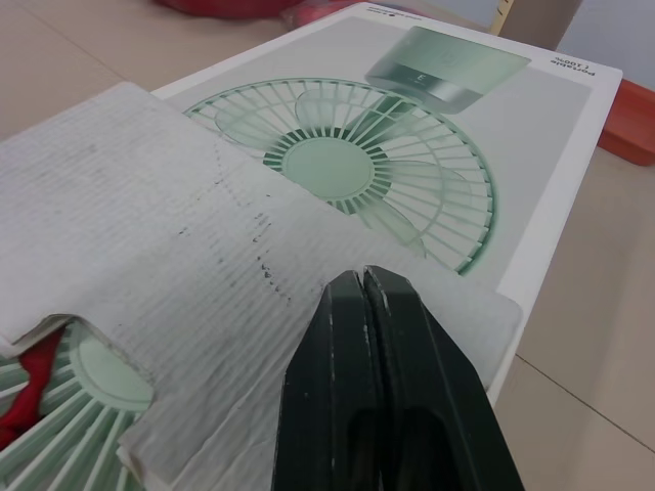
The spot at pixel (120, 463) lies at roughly 8.1 cm from the camera.
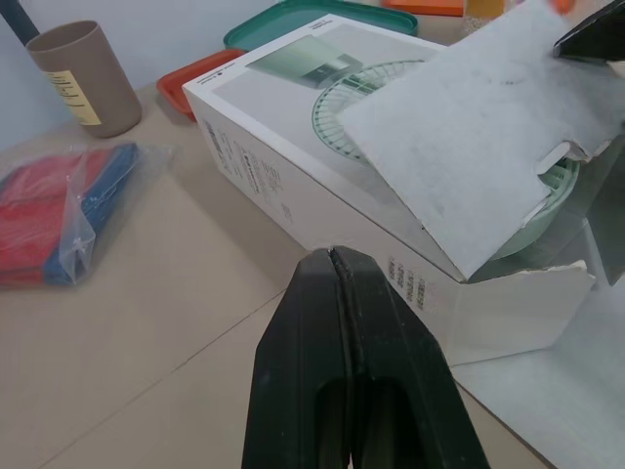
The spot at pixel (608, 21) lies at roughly 17.3 cm from the camera.
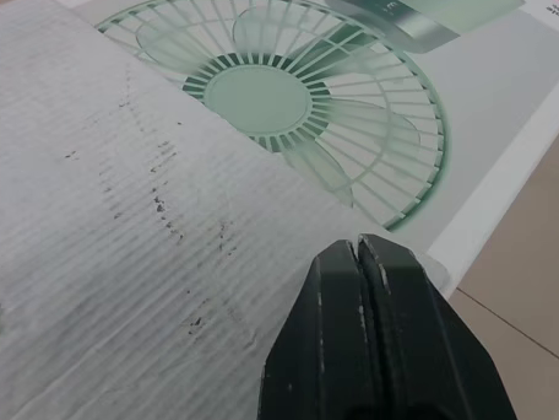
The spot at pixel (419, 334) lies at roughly 6.4 cm from the camera.
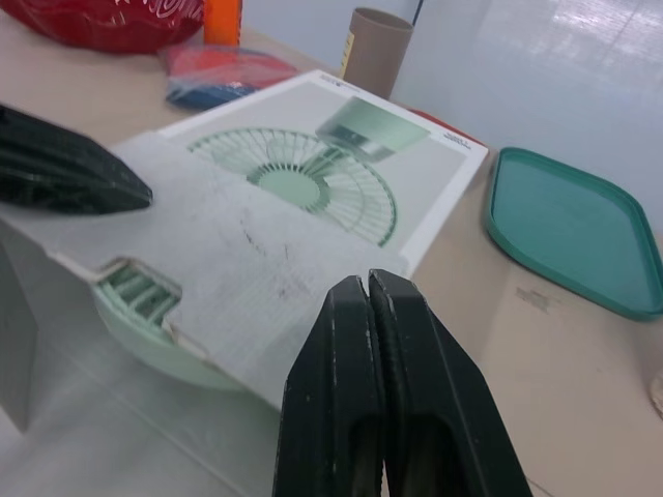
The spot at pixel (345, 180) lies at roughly 20.8 cm from the camera.
